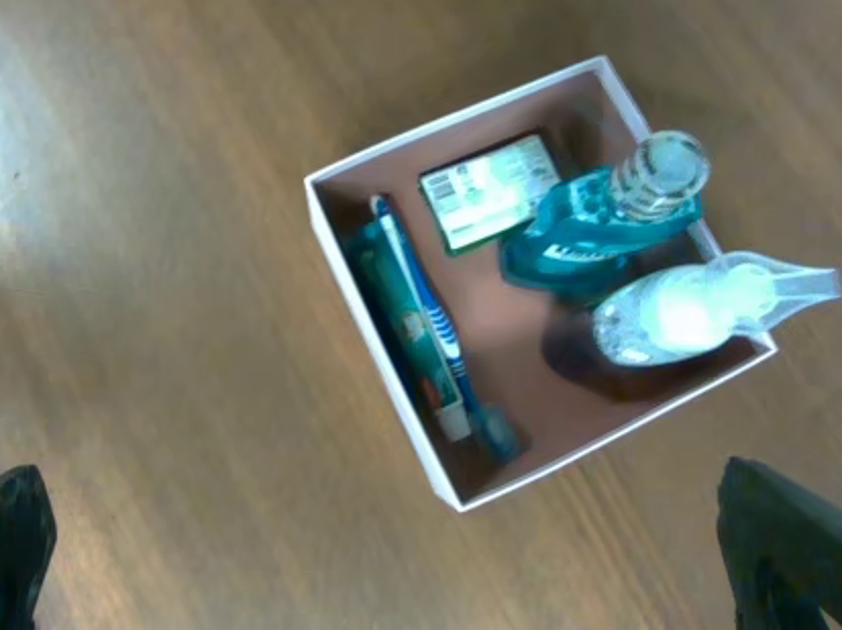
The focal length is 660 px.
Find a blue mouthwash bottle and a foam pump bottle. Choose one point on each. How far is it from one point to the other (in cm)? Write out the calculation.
Blue mouthwash bottle: at (612, 213), depth ≈ 31.3 cm
Foam pump bottle: at (694, 304), depth ≈ 30.7 cm
Offset in the image plane ≈ 5.6 cm
Depth offset = 31.3 − 30.7 = 0.6 cm
Straight-line distance = √(offset in the image plane² + depth offset²) = √(5.6² + 0.6²) = 5.6 cm
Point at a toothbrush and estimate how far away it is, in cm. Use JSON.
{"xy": [486, 414], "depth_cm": 41.6}
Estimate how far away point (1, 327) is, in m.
0.428
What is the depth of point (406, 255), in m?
0.421
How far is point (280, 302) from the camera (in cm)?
43.9
